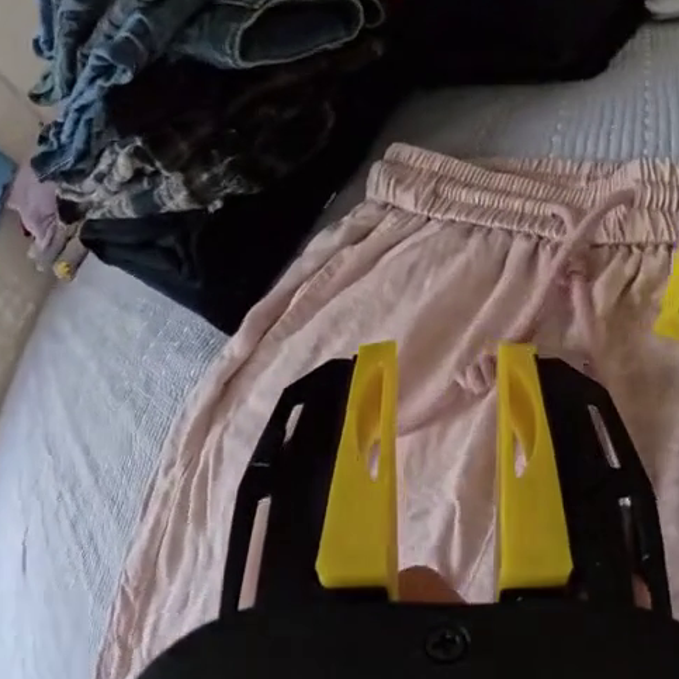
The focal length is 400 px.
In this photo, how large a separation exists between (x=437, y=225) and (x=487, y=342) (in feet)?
0.316

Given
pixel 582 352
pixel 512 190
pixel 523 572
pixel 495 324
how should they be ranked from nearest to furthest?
pixel 523 572 → pixel 582 352 → pixel 495 324 → pixel 512 190

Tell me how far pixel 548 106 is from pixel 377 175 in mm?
163

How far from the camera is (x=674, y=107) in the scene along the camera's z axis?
188mm

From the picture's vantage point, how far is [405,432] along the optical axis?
0.195 metres

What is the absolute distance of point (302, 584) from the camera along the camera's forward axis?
2.51 inches

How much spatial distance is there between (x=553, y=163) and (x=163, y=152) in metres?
0.290

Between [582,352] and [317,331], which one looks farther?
[317,331]

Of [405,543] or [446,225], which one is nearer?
[405,543]

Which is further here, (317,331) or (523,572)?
(317,331)

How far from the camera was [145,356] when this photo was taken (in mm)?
492

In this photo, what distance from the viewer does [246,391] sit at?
28.4 centimetres

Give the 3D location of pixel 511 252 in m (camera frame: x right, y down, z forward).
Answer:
(0.090, -0.048, 0.195)

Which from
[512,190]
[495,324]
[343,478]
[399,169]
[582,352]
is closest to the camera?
[343,478]

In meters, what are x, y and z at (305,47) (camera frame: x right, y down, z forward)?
(-0.038, -0.208, 0.246)

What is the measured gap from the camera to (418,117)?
375 mm

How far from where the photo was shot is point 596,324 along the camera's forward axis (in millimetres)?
148

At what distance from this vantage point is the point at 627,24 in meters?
0.245

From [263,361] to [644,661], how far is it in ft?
0.884

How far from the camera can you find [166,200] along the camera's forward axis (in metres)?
0.329

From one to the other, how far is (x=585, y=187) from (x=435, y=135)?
0.189m

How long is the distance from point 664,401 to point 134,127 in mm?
360

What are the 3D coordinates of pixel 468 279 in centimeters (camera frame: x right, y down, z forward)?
(6.8, -3.3, 20.2)
